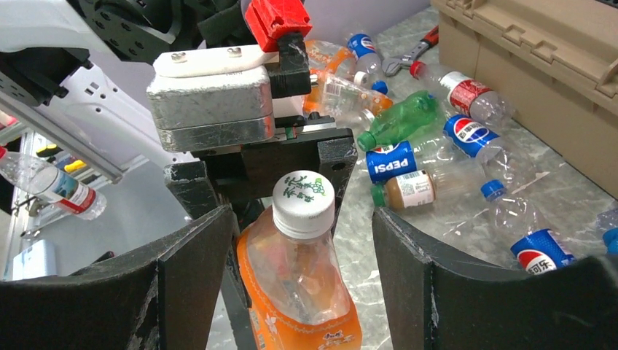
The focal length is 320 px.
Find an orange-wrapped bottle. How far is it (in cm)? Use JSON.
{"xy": [303, 309], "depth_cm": 16.3}
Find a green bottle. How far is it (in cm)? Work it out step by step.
Location: (410, 114)
Edges: (388, 108), (406, 138)
Apparent size = sqrt((406 - 388)**2 + (138 - 108)**2) = 35 px
Actual size ~ 5.9 cm
Distance from the camera = focal length * actual size / apparent size = 320 * 5.9 / 35 = 53.9 cm
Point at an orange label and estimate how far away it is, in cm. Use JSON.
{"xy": [280, 333], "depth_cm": 16.3}
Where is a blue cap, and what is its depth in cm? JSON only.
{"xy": [378, 87], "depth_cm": 63.6}
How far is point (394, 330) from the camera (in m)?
0.110
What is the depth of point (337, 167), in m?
0.171
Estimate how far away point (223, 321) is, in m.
0.498
